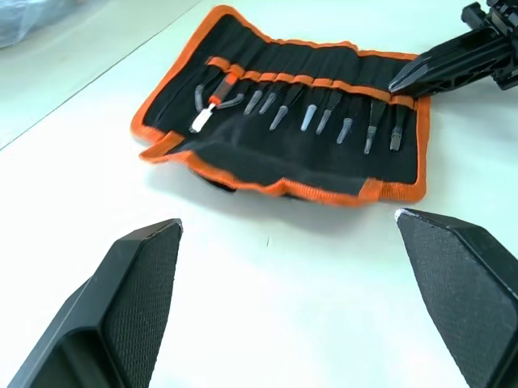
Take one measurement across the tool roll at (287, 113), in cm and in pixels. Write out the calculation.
Actual size ≈ 20.5 cm
Edge pixels: (162, 80), (426, 150)
Size in the image = sqrt((426 - 162)^2 + (150 - 80)^2) = 273 px
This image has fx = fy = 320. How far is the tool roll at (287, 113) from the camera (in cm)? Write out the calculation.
Distance = focal length * actual size / size in the image = 320 * 20.5 / 273 = 24.0 cm
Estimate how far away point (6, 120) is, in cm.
25.1
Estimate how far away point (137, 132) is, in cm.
22.7
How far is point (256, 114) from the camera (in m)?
0.238
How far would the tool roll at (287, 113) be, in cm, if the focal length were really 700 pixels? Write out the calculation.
Distance = focal length * actual size / size in the image = 700 * 20.5 / 273 = 52.6 cm
